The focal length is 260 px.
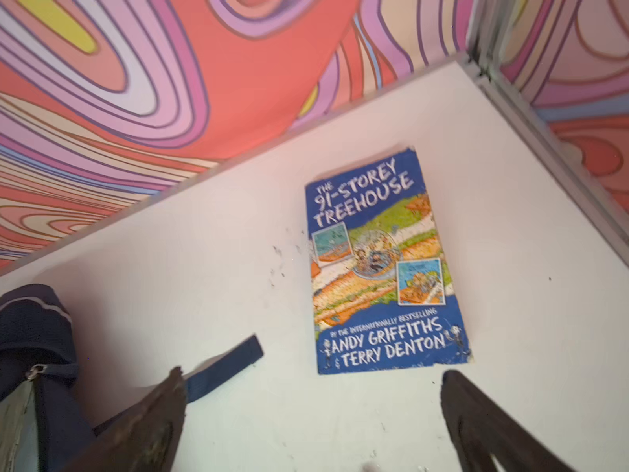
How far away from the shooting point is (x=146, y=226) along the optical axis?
1.455 feet

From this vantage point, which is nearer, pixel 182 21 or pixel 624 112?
pixel 624 112

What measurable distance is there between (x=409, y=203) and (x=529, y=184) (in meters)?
0.142

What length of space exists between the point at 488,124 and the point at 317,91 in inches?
9.28

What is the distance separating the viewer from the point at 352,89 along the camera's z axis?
15.67 inches

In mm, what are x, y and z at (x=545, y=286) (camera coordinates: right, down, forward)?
(222, 46, 248)

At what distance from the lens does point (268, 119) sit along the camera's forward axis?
0.408 metres

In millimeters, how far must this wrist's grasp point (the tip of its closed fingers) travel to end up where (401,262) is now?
189

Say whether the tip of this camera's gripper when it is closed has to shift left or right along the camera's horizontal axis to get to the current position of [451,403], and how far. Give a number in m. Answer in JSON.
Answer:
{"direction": "right", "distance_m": 0.045}

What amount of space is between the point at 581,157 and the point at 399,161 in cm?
19.8

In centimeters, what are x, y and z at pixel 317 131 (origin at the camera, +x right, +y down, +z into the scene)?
(0.5, -15.3, 41.6)

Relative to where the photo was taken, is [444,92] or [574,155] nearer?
[574,155]

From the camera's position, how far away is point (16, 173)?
0.384m

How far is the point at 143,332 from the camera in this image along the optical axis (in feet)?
1.162

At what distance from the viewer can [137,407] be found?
78 mm

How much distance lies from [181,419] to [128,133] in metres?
0.413

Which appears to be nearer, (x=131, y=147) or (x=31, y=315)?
(x=31, y=315)

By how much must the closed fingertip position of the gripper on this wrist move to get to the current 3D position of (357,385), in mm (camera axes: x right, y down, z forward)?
(40, 85, 162)

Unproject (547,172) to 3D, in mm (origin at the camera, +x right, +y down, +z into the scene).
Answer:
(264, -67, 293)

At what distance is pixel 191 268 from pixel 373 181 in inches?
10.71

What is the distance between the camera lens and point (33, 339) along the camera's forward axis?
0.300 m

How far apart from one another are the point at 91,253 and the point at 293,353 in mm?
404

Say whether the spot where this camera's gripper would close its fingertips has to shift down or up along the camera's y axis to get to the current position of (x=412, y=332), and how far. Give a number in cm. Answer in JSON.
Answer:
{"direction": "down", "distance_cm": 3.0}

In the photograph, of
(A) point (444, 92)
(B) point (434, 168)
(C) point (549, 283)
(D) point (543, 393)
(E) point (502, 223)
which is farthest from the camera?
(A) point (444, 92)

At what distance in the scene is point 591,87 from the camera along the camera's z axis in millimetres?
251

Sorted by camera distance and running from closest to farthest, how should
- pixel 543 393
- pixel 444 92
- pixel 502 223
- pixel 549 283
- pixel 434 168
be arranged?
pixel 543 393, pixel 549 283, pixel 502 223, pixel 434 168, pixel 444 92

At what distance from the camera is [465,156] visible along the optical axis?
32.7cm
